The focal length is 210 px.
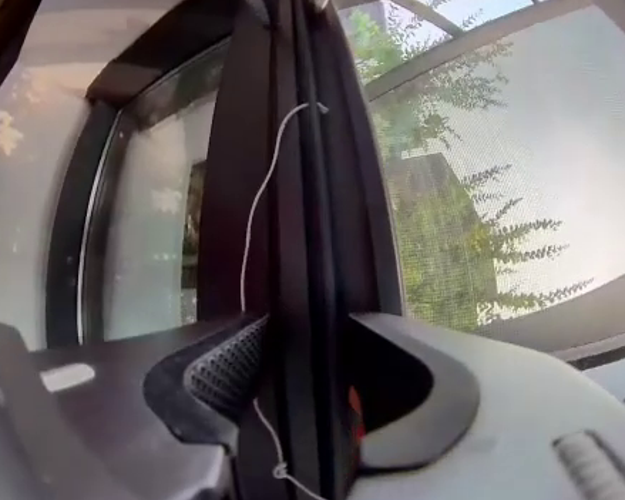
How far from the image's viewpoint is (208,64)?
33.5 centimetres

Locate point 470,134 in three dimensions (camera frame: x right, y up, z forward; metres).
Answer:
(0.317, 0.213, 0.332)

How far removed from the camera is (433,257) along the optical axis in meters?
0.41

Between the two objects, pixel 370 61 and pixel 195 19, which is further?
pixel 370 61

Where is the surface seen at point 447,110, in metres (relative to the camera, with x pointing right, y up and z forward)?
(0.294, 0.283, 0.354)

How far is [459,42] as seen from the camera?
0.29 meters

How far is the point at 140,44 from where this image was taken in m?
0.26

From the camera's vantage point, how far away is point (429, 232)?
414 mm

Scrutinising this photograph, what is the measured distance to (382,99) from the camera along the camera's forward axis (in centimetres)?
45.8

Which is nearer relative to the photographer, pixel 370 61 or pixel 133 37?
pixel 133 37

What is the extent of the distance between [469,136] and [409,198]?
0.590ft

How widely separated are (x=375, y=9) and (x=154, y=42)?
493 mm

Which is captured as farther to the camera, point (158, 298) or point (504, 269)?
point (158, 298)

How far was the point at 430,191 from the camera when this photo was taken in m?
0.41

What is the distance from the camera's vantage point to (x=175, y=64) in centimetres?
34.8

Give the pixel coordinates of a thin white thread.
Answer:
[254,202]

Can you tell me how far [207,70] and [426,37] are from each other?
515 millimetres

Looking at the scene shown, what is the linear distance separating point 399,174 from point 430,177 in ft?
0.23
